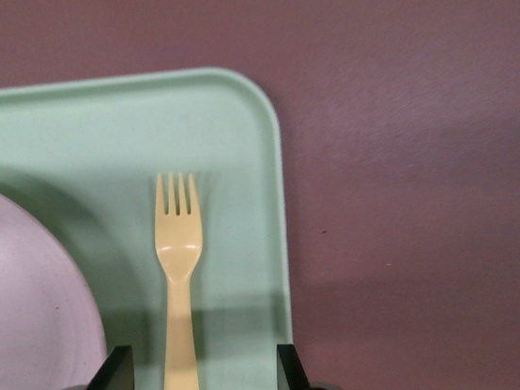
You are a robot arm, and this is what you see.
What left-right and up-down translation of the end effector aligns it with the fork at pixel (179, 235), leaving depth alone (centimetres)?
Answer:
left 1.4 / up 5.2
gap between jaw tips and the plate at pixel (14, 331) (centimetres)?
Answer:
12.1
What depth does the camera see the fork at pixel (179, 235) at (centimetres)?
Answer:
18.9
